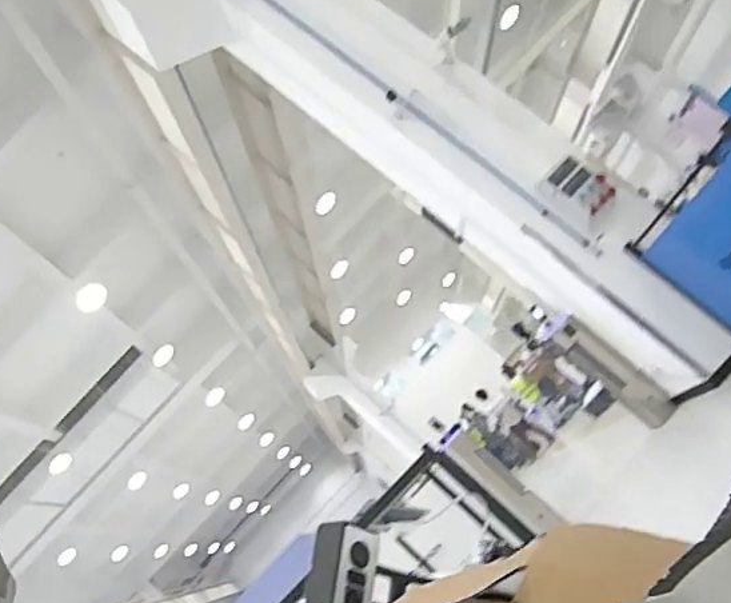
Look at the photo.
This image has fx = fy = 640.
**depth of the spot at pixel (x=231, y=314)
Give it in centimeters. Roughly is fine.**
547 cm.

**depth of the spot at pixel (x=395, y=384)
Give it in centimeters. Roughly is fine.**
573 cm.

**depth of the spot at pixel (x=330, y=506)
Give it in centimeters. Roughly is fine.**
586 cm.

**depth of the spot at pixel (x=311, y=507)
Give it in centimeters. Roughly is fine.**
598 cm.

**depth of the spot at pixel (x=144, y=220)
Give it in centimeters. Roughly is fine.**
436 cm.

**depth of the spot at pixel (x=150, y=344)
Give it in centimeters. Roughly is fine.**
492 cm.

